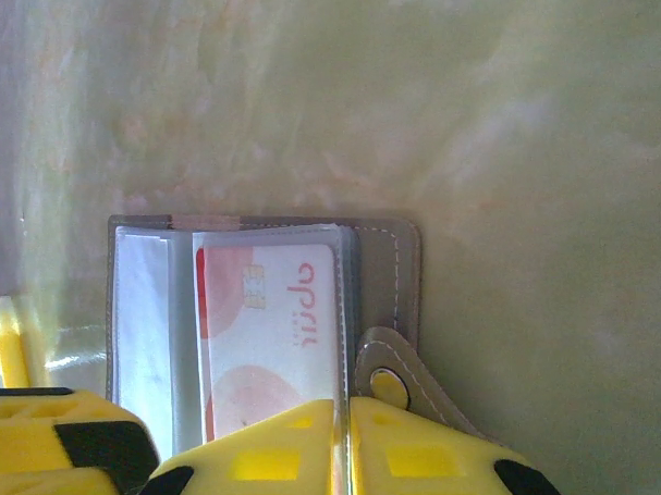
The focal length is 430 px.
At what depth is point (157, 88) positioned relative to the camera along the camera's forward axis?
0.166m

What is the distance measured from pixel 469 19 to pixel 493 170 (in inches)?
1.14

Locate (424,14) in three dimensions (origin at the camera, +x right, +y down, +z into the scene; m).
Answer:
(0.019, -0.047, 0.085)

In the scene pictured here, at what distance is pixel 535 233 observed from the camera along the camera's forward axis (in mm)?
72

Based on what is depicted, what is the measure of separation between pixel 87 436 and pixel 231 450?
0.198 feet

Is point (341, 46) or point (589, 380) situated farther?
point (341, 46)

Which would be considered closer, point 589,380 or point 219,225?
point 589,380

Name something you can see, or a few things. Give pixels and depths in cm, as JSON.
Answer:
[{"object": "open grey bifold card holder", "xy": [404, 264], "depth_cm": 9.0}]

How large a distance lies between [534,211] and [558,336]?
21mm

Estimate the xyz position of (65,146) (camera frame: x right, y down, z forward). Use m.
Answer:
(-0.153, -0.059, 0.246)

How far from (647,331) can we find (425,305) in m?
0.038

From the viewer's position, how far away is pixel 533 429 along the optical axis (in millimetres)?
73

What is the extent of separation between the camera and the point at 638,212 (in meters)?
0.062

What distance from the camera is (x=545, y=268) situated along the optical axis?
71 millimetres

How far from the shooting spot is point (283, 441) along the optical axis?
0.234ft

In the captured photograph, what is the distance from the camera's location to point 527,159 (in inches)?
2.85

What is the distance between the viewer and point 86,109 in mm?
220
